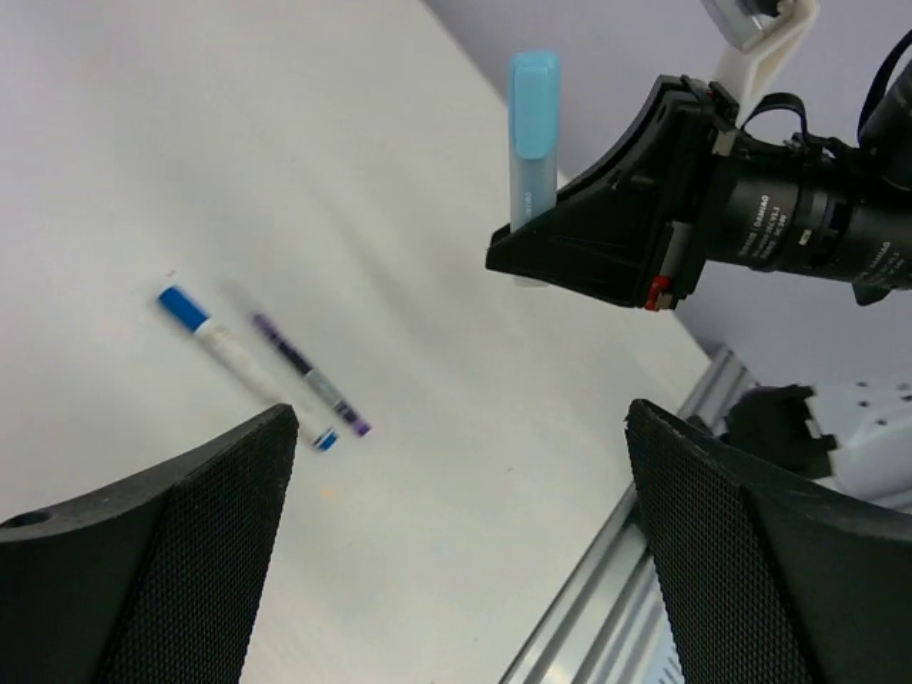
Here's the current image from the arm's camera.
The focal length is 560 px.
If someone pokes the right side of the white pen seen at column 217, row 341 from the camera's perspective, does it slide closer or farther with respect to the light blue cap seen at column 533, row 91?
Farther
In a mirrored copy of the camera image, which side of the white pen seen at column 217, row 341 would the light blue cap seen at column 533, row 91 appear on: left or right?
Left
If an object sitting exactly at the photo's centre swapped places with the small blue pen cap seen at column 181, row 307, which way would that object move, right or left?
Left
